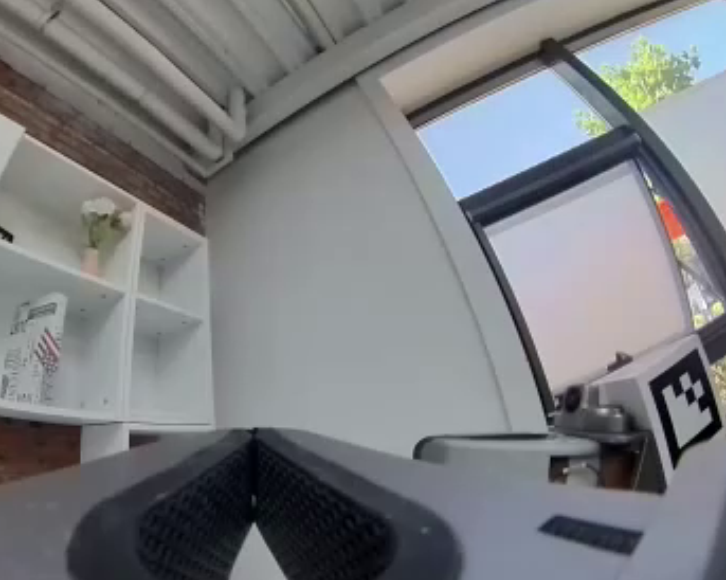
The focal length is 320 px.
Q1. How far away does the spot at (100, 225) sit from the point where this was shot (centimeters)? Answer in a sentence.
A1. That's 68 cm.

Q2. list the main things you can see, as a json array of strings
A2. ["white shelves", "flowers in a vase", "brick wall", "window", "window shade", "ceiling pipes", "black and white square marker", "tree", "gripper"]

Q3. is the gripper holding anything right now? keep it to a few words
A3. no, nothing

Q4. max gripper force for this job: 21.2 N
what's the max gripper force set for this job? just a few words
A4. 21.2 N

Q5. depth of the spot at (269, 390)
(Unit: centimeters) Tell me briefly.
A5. Depth: 120 cm.

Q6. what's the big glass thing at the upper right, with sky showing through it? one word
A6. window

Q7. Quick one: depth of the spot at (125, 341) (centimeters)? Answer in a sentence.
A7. The spot at (125, 341) sits about 64 cm away.

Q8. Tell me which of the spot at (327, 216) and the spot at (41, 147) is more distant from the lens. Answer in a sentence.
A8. I think the spot at (327, 216).

